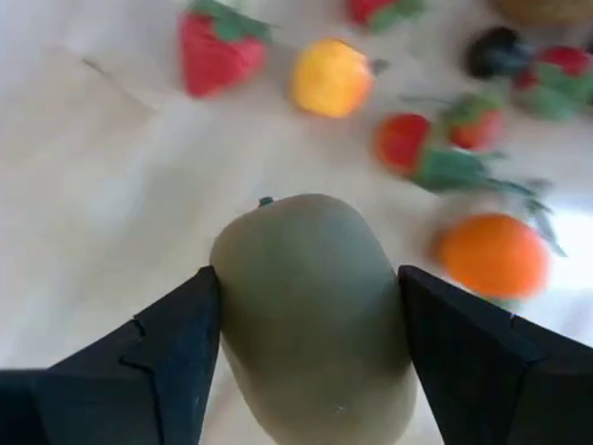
> For the log: distance between the point at (98,330) and the point at (563,251) (meters)?
0.248
> In terms of depth, which comes first from the camera: the point at (113,205) or the point at (431,131)?
point at (113,205)
> Is the point at (98,330) out past 0.081 m from the camera?
yes
> Is the point at (75,198) farther from the camera than the point at (568,236), or is it the other way around?
point at (568,236)
> Which of these two is further from the camera: the point at (78,239), the point at (563,251)?
point at (563,251)
> Based on this photo, what's the distance between the point at (75,198) and the point at (78,239) (meters)?
0.016
> Straight-line distance, the point at (568,236) to the point at (113,205) (meters)?
0.244
